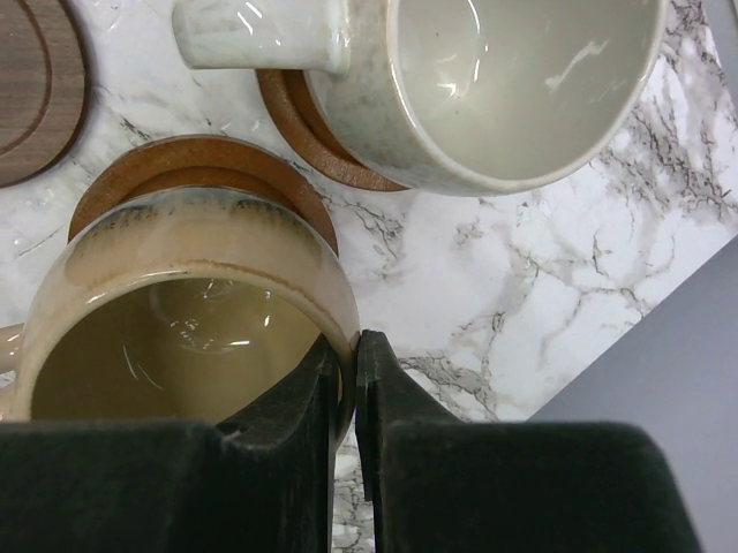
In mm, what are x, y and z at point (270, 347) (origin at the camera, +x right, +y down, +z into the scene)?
(-40, 27, 178)

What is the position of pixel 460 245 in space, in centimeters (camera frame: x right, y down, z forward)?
(4.6, -1.7, 23.6)

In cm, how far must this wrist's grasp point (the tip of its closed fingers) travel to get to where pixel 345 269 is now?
7.8

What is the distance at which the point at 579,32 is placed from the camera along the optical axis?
135 mm

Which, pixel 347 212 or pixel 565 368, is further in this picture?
pixel 565 368

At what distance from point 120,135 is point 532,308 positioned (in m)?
0.226

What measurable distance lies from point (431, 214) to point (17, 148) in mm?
169

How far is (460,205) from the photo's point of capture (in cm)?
22.7

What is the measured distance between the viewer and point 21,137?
16.0cm

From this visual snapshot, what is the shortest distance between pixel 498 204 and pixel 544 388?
139 millimetres

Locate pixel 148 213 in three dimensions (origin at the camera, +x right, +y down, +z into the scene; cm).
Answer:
(-5.8, -1.7, 11.7)

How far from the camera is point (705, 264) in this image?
0.302m

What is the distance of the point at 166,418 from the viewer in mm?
160

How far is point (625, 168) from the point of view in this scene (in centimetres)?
24.6

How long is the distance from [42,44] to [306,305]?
0.132 metres

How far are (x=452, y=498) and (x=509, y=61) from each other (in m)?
0.174

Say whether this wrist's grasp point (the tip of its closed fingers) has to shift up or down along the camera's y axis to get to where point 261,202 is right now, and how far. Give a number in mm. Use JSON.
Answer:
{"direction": "up", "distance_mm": 40}

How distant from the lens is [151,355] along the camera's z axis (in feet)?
0.537

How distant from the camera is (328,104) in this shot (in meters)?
0.134

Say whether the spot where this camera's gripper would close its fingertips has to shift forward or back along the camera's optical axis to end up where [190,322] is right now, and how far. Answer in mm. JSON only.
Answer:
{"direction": "forward", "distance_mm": 23}

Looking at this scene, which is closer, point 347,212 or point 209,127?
point 209,127

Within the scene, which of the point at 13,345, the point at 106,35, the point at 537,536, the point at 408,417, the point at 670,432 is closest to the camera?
the point at 537,536

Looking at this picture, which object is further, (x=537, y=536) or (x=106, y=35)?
(x=106, y=35)

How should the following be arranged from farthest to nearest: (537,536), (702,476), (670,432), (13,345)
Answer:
(670,432)
(702,476)
(13,345)
(537,536)

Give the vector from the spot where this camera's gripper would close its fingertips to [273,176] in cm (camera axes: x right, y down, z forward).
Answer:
(-3.3, -6.0, 3.6)

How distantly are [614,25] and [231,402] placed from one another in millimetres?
175

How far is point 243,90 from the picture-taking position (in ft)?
0.586
